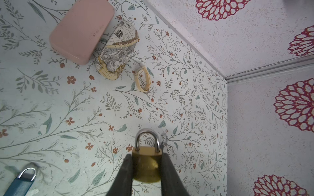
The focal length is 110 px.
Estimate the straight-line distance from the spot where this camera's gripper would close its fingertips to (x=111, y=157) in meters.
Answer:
0.197

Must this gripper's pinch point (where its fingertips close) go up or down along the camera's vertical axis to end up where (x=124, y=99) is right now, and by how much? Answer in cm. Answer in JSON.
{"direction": "up", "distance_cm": 4.4}

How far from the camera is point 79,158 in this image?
0.725 ft

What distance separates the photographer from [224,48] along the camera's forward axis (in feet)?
1.739

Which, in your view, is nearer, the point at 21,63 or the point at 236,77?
the point at 21,63

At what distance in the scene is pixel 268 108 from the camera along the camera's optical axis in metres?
0.524

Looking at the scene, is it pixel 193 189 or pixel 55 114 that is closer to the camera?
pixel 55 114

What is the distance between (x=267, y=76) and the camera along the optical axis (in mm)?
563

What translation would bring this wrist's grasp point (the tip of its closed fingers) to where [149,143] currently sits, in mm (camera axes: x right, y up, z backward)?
(4, -72, -218)

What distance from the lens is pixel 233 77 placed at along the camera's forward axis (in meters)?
0.666

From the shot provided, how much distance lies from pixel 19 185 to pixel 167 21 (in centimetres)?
58.5

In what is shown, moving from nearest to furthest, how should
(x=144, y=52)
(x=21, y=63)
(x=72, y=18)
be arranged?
(x=21, y=63), (x=72, y=18), (x=144, y=52)

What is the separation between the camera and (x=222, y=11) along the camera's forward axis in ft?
1.298

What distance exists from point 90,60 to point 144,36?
18.7 centimetres

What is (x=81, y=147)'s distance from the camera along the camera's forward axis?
0.739 feet

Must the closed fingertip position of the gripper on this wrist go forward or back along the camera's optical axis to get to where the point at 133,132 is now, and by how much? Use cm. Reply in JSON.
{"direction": "forward", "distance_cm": 19.6}

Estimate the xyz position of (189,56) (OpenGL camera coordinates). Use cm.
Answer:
(18.6, 16.9, -48.4)

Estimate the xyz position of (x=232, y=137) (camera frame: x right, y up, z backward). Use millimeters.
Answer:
(460, -208, -596)

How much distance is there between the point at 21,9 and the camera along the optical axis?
203 millimetres

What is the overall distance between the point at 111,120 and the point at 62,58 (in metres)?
0.159

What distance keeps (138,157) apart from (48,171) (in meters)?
0.216

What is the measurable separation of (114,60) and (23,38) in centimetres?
16.2

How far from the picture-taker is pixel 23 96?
7.48 inches

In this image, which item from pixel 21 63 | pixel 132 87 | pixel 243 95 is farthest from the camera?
pixel 243 95

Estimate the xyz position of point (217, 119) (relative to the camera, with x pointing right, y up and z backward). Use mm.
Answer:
(344, -106, -539)

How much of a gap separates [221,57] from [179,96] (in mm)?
379

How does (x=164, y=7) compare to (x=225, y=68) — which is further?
(x=225, y=68)
